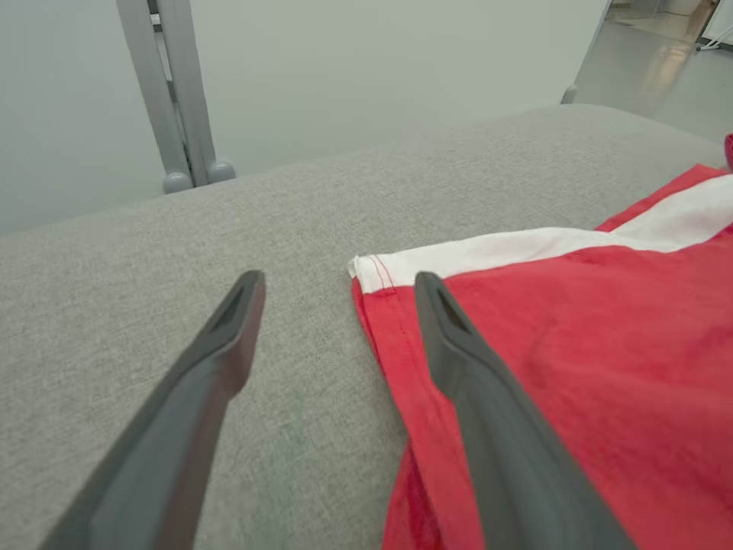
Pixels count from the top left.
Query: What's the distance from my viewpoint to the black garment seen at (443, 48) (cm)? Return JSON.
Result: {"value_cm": null}
Query: Point to the garment. Return JSON.
Result: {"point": [605, 352]}
Query: From where this photo was taken, how far away is pixel (424, 72) (cm)? Return JSON.
Result: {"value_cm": 68.5}
